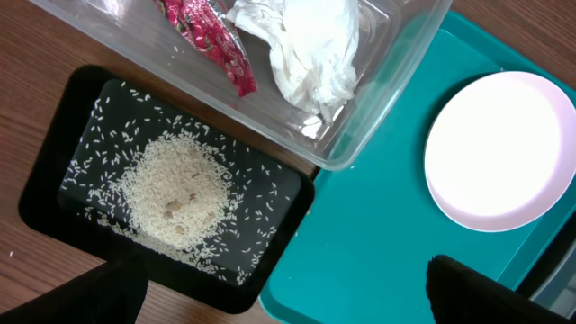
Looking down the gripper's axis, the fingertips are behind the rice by 222 mm.
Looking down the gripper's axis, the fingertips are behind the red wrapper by 239 mm.
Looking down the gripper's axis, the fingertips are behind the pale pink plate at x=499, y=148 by 255 mm.
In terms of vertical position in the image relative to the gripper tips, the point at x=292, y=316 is further down.
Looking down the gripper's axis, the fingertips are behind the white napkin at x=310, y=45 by 238 mm.
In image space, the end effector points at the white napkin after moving up.
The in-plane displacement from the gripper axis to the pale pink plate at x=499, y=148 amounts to 257 mm to the right and 68 mm down.
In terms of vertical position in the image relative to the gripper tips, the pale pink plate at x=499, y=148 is further up.
